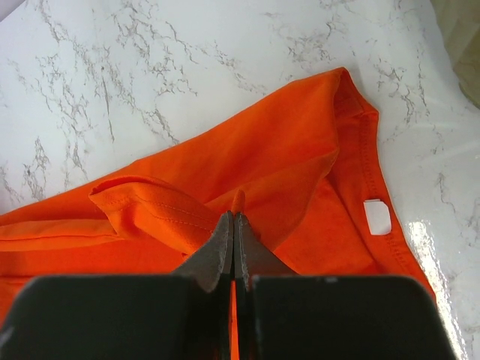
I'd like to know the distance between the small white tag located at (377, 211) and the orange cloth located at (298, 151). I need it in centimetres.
about 7.6 cm
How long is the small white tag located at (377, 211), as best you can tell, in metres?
about 0.027 m
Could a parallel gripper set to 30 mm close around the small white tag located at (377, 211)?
yes
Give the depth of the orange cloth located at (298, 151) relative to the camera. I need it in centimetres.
about 24.2 cm
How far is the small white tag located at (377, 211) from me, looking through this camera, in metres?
about 0.218 m
